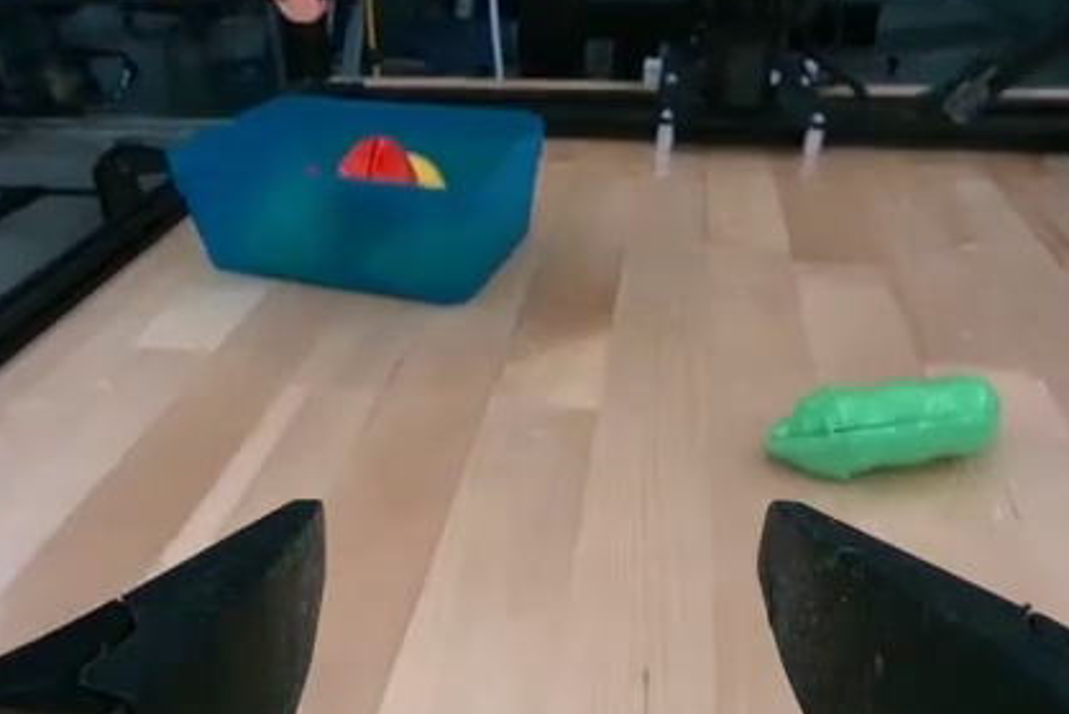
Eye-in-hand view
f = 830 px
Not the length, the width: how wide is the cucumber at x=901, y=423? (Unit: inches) It measures about 1.2 inches.
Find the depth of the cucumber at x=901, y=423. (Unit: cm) I'd estimate 29.7 centimeters.
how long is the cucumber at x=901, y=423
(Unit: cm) It measures roughly 8.3 centimeters.
